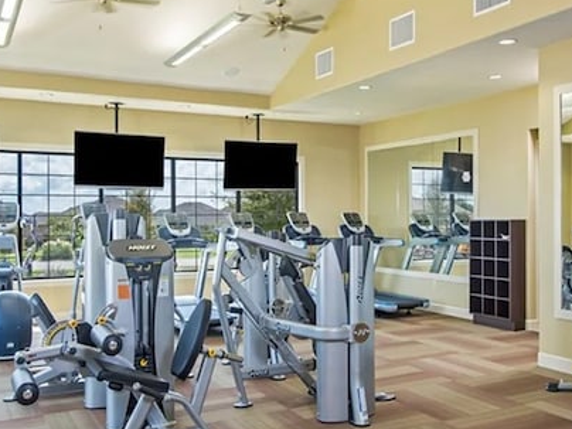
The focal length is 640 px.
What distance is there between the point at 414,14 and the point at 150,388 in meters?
4.61

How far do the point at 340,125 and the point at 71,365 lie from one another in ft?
26.5

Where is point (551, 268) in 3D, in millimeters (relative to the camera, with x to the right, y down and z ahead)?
(2492, 505, 5948)

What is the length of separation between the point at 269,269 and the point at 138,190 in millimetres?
4002

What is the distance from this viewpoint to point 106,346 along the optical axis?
3.53m

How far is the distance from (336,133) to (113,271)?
7.11 meters

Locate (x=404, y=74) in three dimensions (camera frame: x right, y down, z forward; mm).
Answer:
(1307, -1548, 7067)

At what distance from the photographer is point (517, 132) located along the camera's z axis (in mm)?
7984

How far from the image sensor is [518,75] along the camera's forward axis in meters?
7.15

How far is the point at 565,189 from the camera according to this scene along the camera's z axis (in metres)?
5.81

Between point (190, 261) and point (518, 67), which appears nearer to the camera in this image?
point (518, 67)

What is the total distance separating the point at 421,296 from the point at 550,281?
12.3 ft

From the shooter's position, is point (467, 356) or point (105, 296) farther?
point (467, 356)

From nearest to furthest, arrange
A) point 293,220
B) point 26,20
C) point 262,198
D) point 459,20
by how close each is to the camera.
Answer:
1. point 459,20
2. point 26,20
3. point 293,220
4. point 262,198

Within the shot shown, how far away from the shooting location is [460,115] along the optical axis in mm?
8882

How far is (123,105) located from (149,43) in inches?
63.8

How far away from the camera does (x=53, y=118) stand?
9.07 meters

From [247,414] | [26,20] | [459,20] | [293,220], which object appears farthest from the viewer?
[293,220]

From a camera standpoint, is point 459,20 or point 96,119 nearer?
point 459,20

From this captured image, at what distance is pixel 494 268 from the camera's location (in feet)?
26.6

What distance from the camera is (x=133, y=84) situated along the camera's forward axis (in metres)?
8.68

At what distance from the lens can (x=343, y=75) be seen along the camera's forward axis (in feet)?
25.4

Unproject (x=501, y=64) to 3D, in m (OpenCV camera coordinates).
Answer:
(2.24, -1.55, 6.60)
